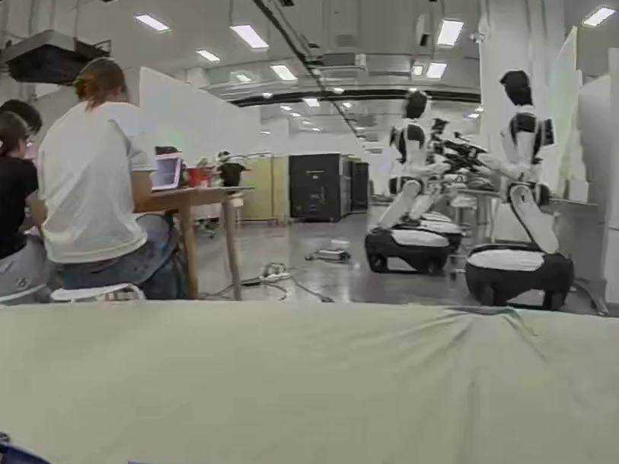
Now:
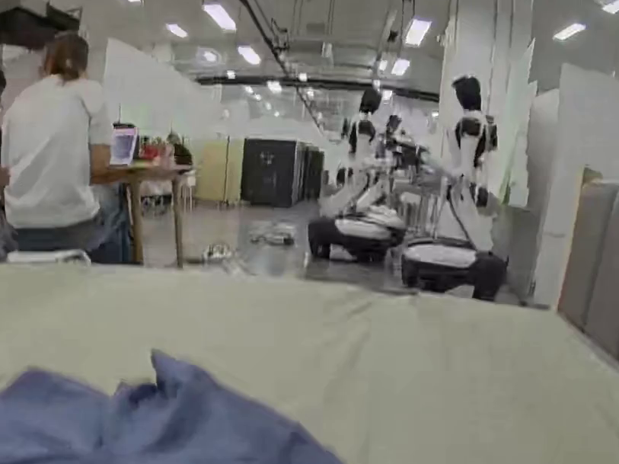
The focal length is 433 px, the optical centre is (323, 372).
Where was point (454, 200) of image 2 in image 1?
[515, 200]
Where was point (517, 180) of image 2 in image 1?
[575, 175]
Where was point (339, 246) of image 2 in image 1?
[398, 258]
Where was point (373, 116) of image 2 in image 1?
[420, 121]
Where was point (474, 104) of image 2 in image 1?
[525, 99]
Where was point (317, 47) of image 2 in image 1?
[349, 59]
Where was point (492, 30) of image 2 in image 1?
[525, 22]
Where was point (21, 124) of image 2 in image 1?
[55, 155]
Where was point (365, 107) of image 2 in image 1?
[410, 112]
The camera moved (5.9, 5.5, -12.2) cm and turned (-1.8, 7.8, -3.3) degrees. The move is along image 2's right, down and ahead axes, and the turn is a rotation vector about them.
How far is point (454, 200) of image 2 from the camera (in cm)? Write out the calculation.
Same point in image 1: (515, 200)
Lens distortion: too large to triangulate
Depth ≈ 267.8 cm
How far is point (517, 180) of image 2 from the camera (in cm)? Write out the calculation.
Same point in image 1: (575, 175)
Lens distortion: too large to triangulate
Depth ≈ 296.2 cm
